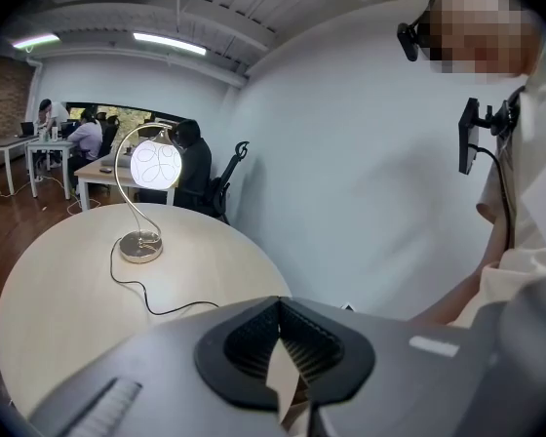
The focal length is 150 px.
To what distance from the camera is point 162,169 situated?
30.2 centimetres

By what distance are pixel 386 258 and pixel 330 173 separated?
1.726ft

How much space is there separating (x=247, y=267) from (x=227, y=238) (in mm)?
189

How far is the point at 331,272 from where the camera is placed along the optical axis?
70.4 centimetres

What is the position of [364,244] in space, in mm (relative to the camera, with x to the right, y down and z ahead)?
(412, 114, 594)

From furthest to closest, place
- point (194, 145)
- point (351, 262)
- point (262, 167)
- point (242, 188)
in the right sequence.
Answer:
1. point (242, 188)
2. point (262, 167)
3. point (194, 145)
4. point (351, 262)

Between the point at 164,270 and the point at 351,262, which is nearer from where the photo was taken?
the point at 164,270

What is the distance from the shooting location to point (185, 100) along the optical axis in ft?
8.210

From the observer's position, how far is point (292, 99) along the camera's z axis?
1.111 m

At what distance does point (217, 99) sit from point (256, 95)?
1.723m

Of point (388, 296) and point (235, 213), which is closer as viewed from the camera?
point (388, 296)

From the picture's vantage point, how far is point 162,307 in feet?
0.933

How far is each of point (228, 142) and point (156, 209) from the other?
2215 millimetres

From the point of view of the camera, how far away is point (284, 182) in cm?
109.5

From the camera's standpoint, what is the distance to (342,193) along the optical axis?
708 millimetres

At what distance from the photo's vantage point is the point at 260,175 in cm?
138.2

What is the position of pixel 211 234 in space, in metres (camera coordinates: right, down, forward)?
(-0.282, 0.072, 0.638)

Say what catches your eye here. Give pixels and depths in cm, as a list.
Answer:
- lit globe [156, 163]: 28.5 cm
